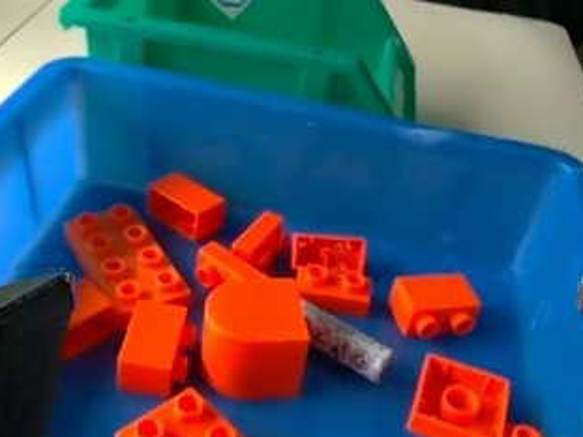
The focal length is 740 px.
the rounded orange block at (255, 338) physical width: 3.5 cm
